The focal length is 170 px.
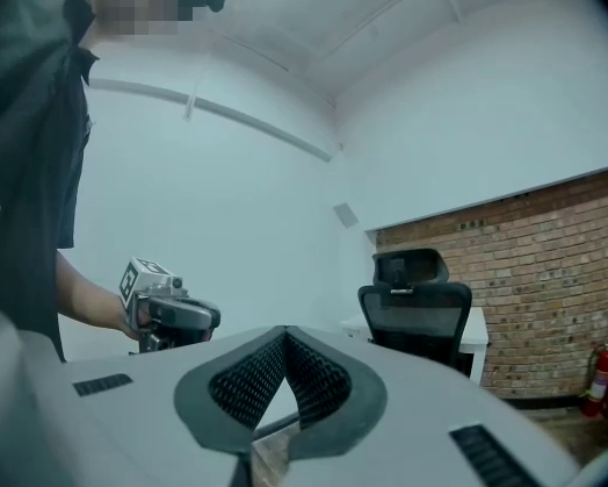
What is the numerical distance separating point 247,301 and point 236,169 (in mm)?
830

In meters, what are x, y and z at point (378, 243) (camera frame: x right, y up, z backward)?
(0.699, 0.000, -1.586)

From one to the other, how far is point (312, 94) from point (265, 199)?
1656mm

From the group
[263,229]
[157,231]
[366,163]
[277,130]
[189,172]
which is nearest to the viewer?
[157,231]

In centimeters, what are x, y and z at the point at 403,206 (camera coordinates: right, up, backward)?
(79.7, 29.5, -130.6)

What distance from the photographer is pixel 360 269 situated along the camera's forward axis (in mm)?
1532

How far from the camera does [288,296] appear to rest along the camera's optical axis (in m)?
1.129

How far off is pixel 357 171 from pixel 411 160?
20.36 inches

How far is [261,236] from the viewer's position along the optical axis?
3.540 feet

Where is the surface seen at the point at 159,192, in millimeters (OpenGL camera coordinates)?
(-737, 266, -716)

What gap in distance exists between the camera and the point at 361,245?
157.4 cm

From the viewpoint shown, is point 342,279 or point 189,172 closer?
point 189,172

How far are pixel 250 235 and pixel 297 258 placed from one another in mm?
383

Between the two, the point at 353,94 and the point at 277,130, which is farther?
the point at 353,94

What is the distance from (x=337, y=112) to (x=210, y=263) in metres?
2.165

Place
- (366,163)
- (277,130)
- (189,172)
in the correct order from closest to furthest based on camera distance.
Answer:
(189,172) → (277,130) → (366,163)

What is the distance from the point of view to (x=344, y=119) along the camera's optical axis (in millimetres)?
1759

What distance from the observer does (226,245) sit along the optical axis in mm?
920

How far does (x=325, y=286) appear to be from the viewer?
137.3 cm

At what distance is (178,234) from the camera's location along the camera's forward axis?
2.486ft

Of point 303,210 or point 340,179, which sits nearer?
point 303,210

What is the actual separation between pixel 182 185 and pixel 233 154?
0.414 metres

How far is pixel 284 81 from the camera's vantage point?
1467 mm
